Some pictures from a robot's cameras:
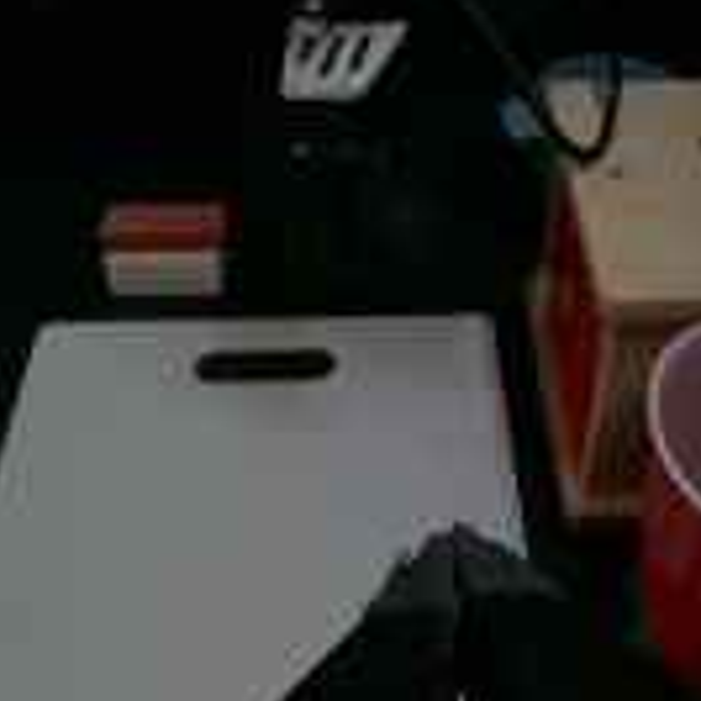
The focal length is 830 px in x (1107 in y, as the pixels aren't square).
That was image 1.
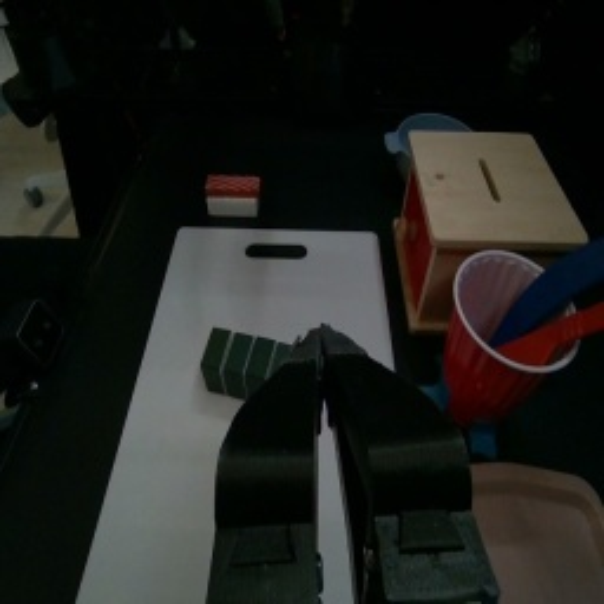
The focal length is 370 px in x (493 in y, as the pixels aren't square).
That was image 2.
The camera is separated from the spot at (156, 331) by 43.5 cm.
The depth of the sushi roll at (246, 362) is 37.0 cm.
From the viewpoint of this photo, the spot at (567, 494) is 34.5 cm away.
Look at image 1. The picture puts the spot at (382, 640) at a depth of 10.0 cm.
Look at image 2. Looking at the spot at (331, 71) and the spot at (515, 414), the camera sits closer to the spot at (515, 414).
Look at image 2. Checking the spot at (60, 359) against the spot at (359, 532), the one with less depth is the spot at (359, 532).
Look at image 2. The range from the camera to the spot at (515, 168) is 43.0 cm.
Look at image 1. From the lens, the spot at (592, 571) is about 41.5 cm away.
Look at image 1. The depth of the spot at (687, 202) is 40.8 cm.
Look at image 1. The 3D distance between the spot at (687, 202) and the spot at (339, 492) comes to 21.2 cm.
